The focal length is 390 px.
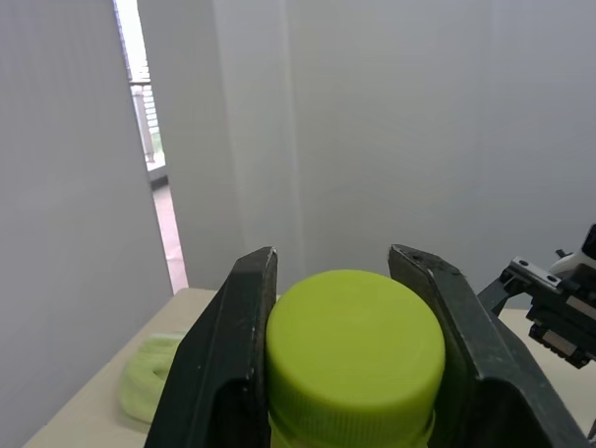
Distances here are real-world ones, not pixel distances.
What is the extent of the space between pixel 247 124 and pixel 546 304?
74.7 cm

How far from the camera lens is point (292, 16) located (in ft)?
2.808

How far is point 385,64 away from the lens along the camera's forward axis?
2.747 ft

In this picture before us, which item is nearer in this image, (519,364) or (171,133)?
(519,364)

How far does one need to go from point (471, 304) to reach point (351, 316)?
0.021m

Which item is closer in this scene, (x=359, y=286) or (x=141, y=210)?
(x=359, y=286)

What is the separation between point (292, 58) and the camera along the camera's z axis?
884 millimetres

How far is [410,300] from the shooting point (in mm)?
73

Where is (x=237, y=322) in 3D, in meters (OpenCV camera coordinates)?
(-0.010, 0.017, 0.066)

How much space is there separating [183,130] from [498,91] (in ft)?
2.277

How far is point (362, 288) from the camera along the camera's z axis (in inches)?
2.99

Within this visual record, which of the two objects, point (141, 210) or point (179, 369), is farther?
point (141, 210)

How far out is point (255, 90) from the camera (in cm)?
87.3

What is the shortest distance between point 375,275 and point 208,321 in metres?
0.034

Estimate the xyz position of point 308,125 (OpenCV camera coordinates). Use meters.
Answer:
(0.026, -0.235, 0.928)

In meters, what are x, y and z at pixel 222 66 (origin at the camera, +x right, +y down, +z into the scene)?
(-0.156, -0.326, 0.800)

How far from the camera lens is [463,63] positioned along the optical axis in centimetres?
80.4

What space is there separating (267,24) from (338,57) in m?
0.179

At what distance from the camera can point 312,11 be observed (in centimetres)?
84.0

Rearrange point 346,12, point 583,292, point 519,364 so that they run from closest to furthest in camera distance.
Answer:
point 519,364 → point 583,292 → point 346,12

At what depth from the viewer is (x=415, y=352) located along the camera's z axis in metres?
0.063

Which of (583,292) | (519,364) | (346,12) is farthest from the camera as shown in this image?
(346,12)
